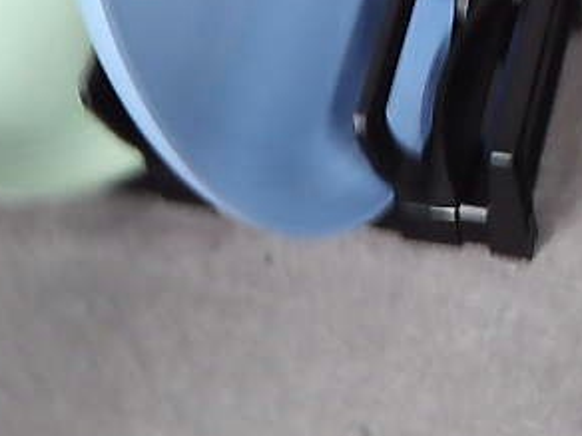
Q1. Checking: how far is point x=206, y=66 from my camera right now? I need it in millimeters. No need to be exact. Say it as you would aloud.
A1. Two hundred eighty-seven millimetres.

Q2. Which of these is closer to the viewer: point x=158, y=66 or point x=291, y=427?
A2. Point x=158, y=66.

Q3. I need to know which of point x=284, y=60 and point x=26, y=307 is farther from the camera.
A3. Point x=26, y=307.

